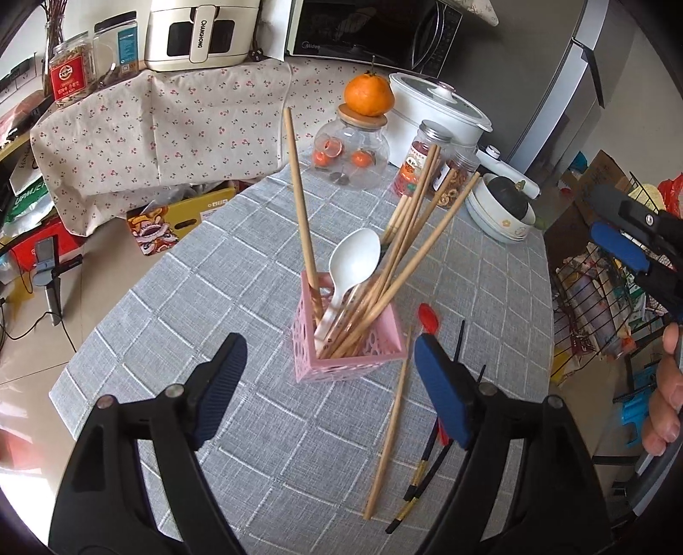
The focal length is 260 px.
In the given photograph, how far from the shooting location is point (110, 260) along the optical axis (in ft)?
1.683

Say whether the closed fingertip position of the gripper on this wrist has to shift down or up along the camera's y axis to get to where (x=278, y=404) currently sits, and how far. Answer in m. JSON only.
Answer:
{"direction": "down", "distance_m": 0.099}

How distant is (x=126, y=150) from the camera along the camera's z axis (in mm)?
373

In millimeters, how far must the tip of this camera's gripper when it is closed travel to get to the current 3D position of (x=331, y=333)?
95

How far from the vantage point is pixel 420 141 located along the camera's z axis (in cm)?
37.0

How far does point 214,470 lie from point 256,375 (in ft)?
0.367

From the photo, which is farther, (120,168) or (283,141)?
(283,141)

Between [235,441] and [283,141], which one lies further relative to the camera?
[283,141]

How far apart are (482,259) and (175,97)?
65.6 centimetres

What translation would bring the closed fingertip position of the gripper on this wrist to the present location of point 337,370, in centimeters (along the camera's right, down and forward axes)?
(0.6, 4.5, 6.5)

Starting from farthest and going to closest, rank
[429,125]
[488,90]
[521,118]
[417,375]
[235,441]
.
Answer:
[488,90], [521,118], [429,125], [417,375], [235,441]

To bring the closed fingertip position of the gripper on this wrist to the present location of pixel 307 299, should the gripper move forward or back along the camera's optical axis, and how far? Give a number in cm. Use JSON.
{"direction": "forward", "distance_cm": 6.2}

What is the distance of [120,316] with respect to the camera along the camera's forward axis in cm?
23.3

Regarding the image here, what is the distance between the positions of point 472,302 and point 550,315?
9.06 inches

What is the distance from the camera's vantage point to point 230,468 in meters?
0.182

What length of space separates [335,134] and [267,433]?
417 mm

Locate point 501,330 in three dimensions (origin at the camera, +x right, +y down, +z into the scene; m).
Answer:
(0.270, 0.097, 0.340)

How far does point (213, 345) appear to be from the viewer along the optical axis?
24.9cm

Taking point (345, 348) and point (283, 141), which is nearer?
point (345, 348)

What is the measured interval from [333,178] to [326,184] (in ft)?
0.077

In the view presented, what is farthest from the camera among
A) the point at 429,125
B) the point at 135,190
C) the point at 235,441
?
the point at 135,190

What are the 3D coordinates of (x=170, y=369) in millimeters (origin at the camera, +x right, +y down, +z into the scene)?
(-164, 104, 221)

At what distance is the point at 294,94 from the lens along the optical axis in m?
0.494

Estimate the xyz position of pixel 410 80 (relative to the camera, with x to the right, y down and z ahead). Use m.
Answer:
(0.173, -0.406, 0.438)

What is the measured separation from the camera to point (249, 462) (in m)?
0.190

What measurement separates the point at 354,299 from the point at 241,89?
48.3cm

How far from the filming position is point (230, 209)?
355 mm
